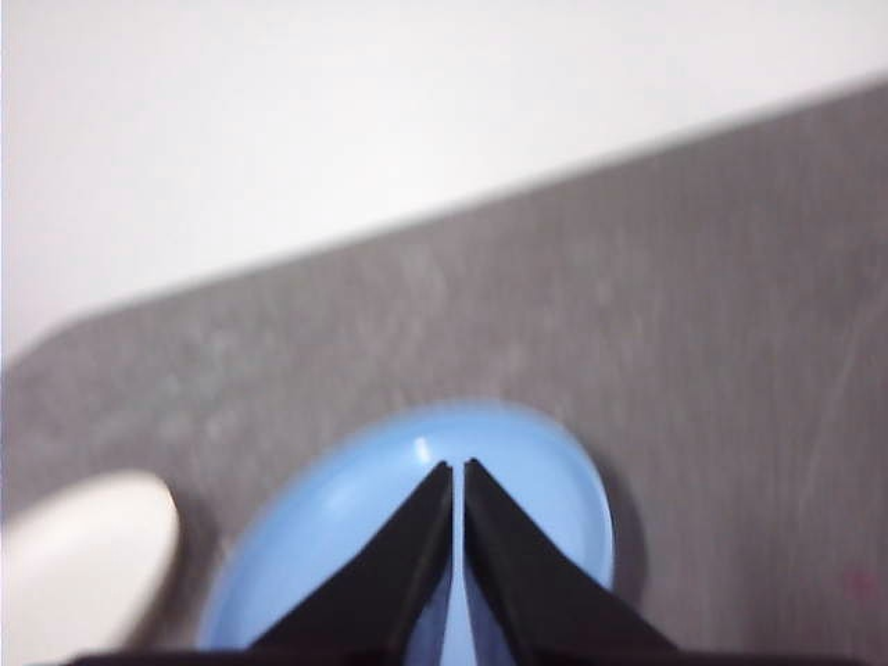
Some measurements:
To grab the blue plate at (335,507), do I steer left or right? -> left
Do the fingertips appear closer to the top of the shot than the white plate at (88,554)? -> yes
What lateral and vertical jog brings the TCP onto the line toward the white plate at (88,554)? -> 0.24 meters to the left and 0.21 meters down
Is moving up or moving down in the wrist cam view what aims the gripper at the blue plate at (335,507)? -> down
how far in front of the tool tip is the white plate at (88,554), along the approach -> 0.23 meters
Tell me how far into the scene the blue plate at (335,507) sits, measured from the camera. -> 0.36 meters
